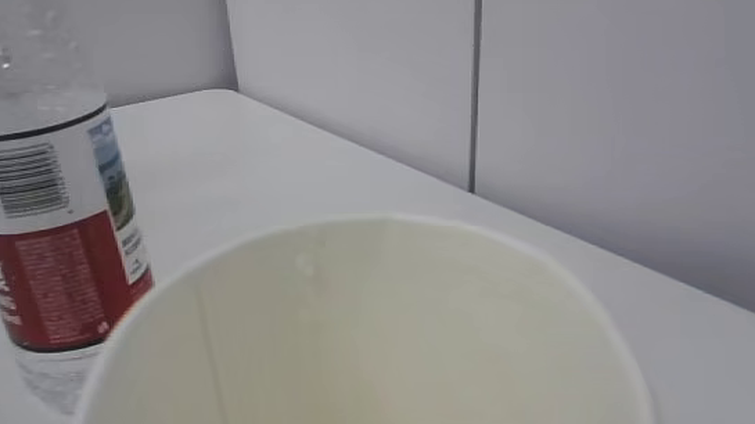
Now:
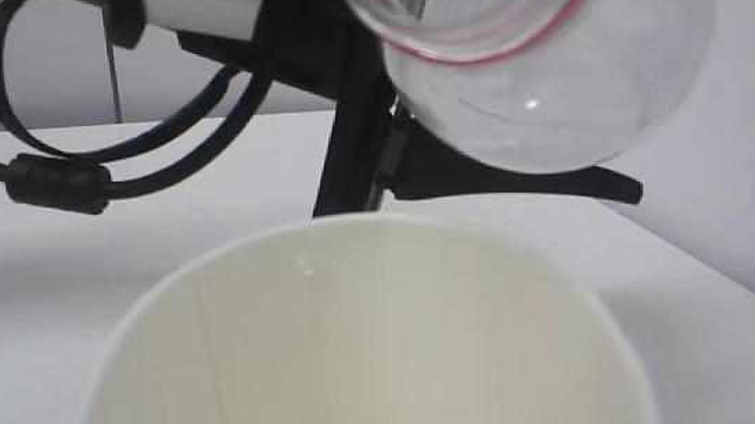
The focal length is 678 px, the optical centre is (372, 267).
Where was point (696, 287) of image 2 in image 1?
[405, 189]
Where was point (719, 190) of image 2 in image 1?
[419, 115]
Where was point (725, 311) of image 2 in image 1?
[420, 201]
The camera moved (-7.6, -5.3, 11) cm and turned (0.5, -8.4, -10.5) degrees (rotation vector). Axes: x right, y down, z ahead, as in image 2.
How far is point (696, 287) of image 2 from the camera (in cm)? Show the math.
Match in image 1: (405, 189)
Lens distortion: small
With the camera's turn undone = (405, 189) rotated by (-0.5, 8.4, 10.5) degrees = (519, 210)
Shift in x = 519 − 696 = -177 px
Pixels from centre = 519 − 372 = 147 px
Depth = (focal length × move right − pixels from centre × move ahead) / shift = (678 × (-7.6) − 147 × 11) / (-177) = (-5152.8 − 1617) / (-177) = -6769.8 / (-177) = 38.2 cm
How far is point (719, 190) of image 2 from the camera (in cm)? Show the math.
Match in image 1: (419, 115)
Lens distortion: small
With the camera's turn undone = (419, 115) rotated by (-0.5, 8.4, 10.5) degrees = (547, 138)
Shift in x = 547 − 719 = -172 px
Pixels from centre = 547 − 372 = 175 px
Depth = (focal length × move right − pixels from centre × move ahead) / shift = (678 × (-7.6) − 175 × 11) / (-172) = (-5152.8 − 1925) / (-172) = -7077.8 / (-172) = 41.1 cm
